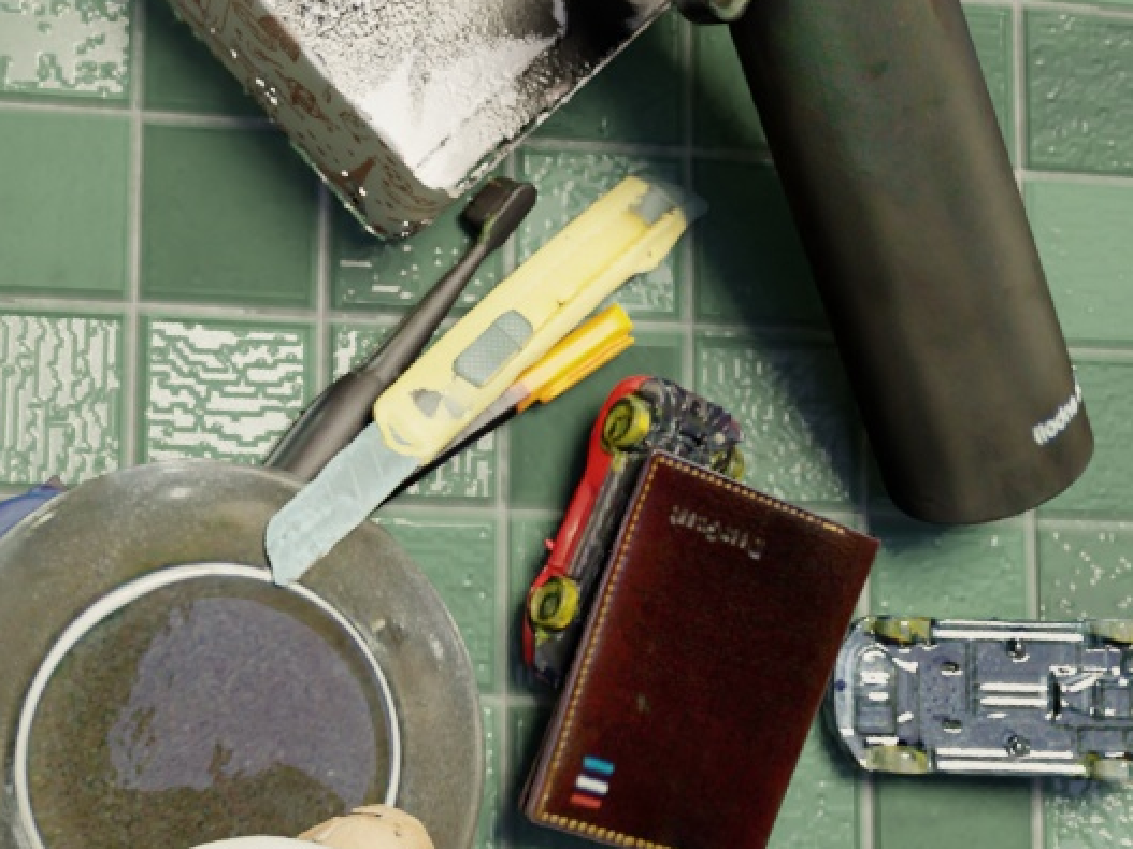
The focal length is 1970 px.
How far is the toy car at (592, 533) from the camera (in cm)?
63.3
